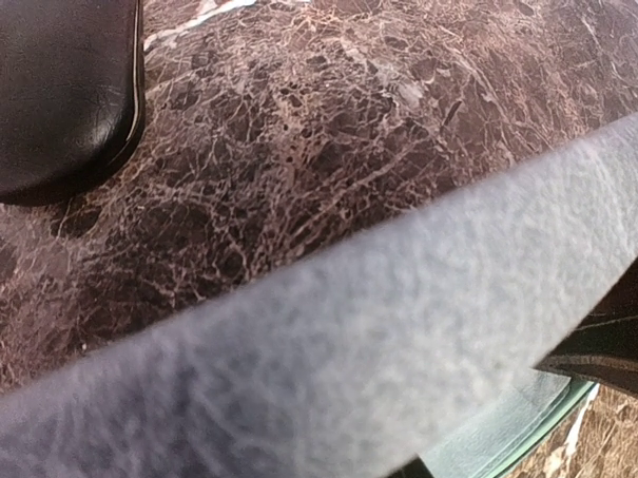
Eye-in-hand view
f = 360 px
<question>how much left or right till im lined up with the black oblong case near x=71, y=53</question>
<answer>left 8.0 cm</answer>
<question>To line the tool tip up with the black oblong case, do you move up or down in the image?</question>
<answer>up</answer>
<question>How far forward is the black oblong case, measured from the fingertips along where the gripper points?</question>
<answer>approx. 3.2 cm</answer>
